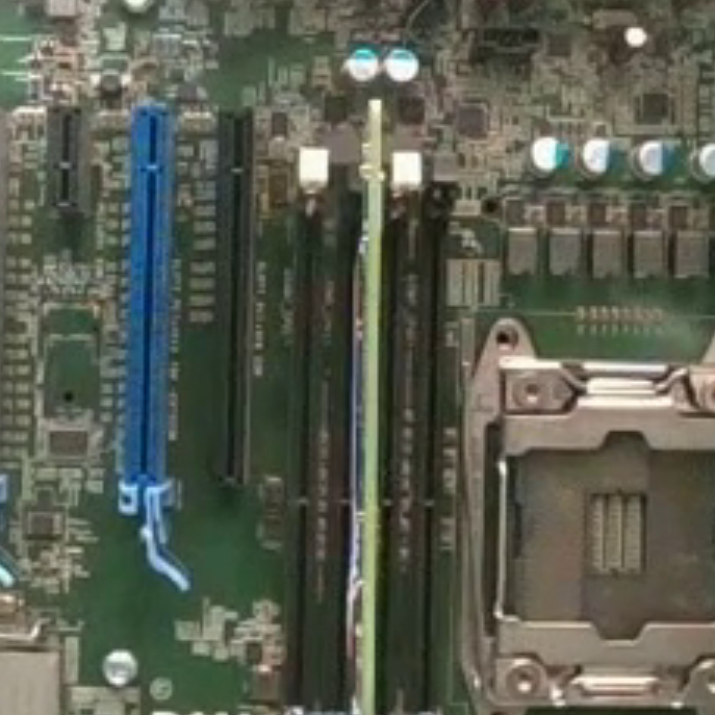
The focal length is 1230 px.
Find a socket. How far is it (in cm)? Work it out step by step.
Position in the image: (616, 526)
Opposite edges: (613, 360), (613, 707)
Apparent size = 707 - 360 = 347 px
True size ~ 8.4 cm
Depth = focal length * true size / apparent size = 1230 * 8.4 / 347 = 29.8 cm
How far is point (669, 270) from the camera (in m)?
0.304
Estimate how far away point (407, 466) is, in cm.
29.9
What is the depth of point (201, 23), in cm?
30.4
